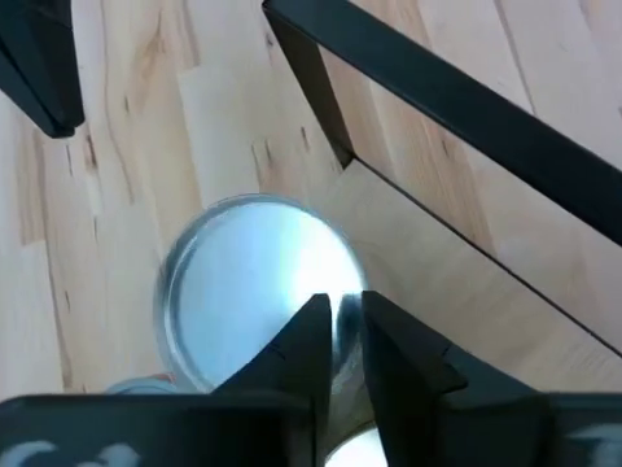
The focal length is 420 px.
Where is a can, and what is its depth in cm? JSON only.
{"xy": [258, 257], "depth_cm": 12.9}
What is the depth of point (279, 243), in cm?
12.9
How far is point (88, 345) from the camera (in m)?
0.300
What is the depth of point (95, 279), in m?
0.305
